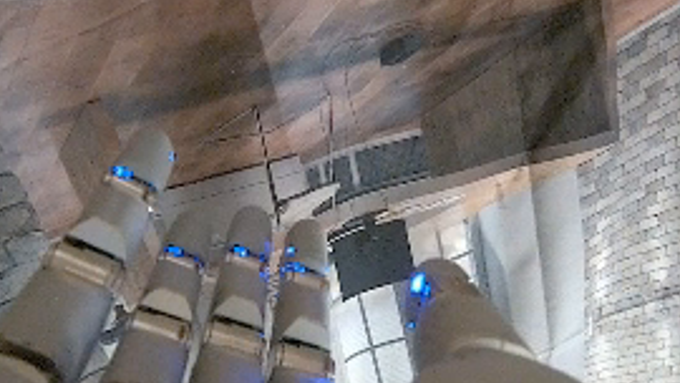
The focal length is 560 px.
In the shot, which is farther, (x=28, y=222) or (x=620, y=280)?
(x=620, y=280)

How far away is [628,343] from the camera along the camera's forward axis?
576 millimetres

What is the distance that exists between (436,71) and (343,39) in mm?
86

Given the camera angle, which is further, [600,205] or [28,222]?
[600,205]

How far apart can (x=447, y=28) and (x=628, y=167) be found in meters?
0.212

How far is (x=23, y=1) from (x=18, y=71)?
49 millimetres

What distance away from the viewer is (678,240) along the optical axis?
56.6cm

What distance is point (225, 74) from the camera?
480 millimetres

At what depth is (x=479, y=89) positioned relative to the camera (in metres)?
0.518

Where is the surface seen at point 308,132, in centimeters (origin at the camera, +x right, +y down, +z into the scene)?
(-2.8, -4.3, 49.4)

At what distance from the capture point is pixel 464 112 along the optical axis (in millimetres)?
519

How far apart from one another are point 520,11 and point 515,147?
10.5cm

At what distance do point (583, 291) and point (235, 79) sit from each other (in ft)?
1.240

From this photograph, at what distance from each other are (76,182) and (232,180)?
135mm

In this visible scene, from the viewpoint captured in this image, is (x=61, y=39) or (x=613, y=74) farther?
(x=613, y=74)

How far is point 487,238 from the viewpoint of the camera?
1.768ft

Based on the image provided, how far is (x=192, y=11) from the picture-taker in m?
0.478

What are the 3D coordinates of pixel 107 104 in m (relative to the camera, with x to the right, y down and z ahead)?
(-0.198, -0.064, 0.487)

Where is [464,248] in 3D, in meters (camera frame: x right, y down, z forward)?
(0.119, 0.053, 0.535)

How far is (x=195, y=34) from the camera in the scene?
480 millimetres

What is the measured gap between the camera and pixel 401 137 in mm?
517
